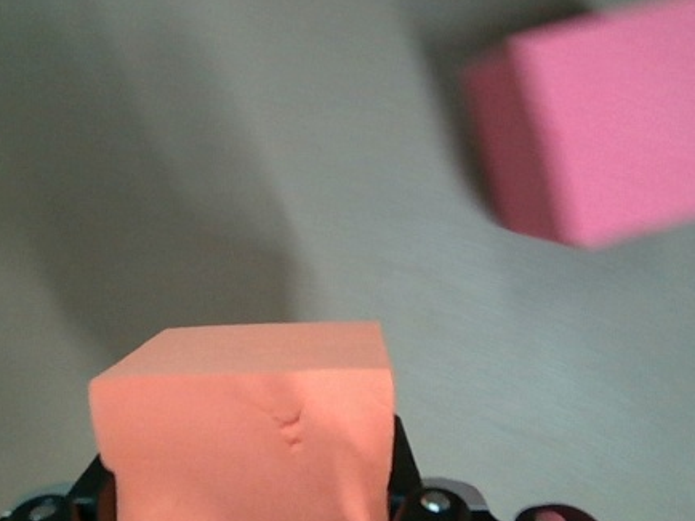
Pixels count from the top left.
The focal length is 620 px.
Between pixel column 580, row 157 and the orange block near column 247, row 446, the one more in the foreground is the orange block near column 247, row 446.
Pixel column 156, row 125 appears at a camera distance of 0.22 metres.
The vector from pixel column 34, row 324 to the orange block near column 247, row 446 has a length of 0.14 metres.
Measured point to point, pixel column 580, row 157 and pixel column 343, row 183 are 0.09 metres apart.
